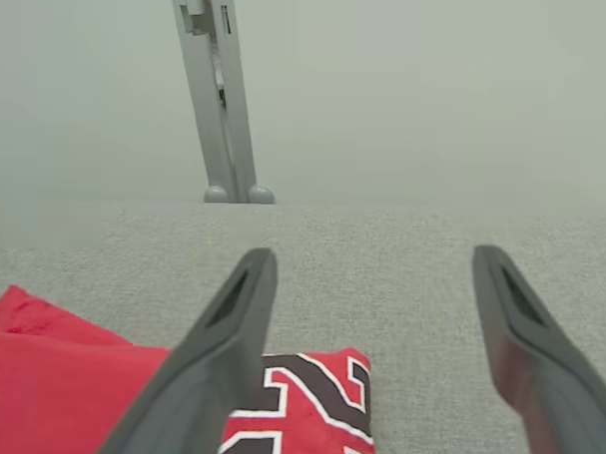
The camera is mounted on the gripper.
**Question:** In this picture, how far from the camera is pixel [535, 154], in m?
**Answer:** Approx. 0.692 metres.

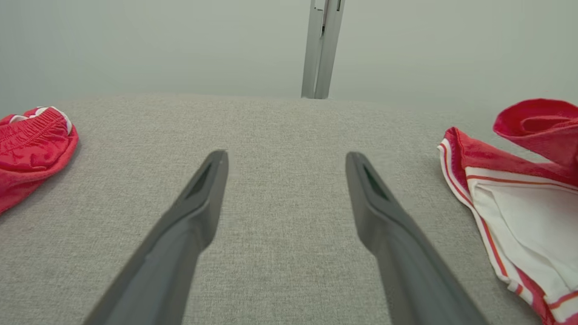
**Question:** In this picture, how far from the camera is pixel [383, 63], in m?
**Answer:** Approx. 0.785 metres.

